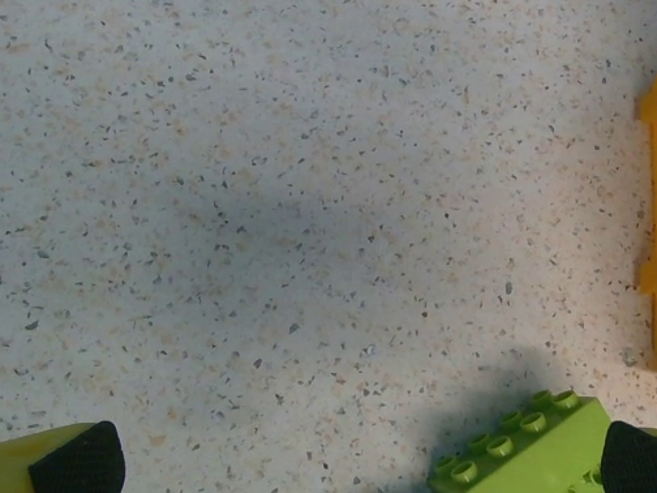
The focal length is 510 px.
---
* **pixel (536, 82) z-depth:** 250 millimetres
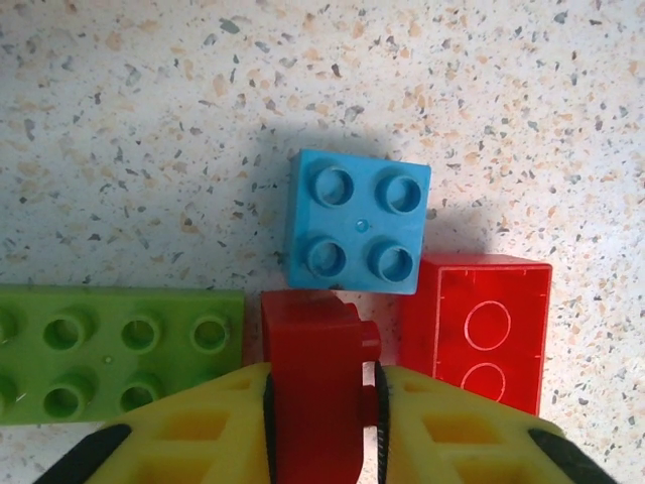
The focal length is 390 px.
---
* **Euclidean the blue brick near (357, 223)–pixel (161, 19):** 70 millimetres
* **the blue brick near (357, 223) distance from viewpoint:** 90 millimetres
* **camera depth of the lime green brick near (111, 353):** 92 millimetres
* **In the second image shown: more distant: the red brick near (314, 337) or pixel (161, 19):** pixel (161, 19)
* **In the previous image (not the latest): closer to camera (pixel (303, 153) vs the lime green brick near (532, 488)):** the lime green brick near (532, 488)
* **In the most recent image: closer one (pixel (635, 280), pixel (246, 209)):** pixel (246, 209)
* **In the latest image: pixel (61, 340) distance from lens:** 90 millimetres
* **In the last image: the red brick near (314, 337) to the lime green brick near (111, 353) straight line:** 52 millimetres
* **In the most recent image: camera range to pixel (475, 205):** 117 millimetres
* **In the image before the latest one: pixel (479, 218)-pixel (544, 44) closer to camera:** pixel (479, 218)
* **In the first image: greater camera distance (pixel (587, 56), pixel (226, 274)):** pixel (587, 56)
